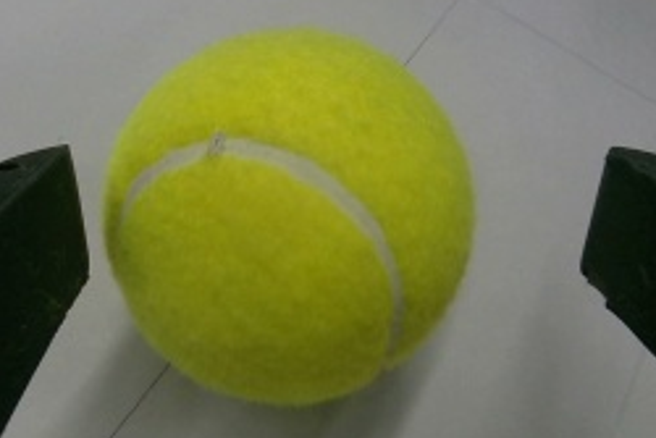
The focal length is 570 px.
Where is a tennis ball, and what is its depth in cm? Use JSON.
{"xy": [289, 190], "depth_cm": 7.7}
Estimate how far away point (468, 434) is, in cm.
12.7
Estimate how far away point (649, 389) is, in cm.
13.7
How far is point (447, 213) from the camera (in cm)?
8.8
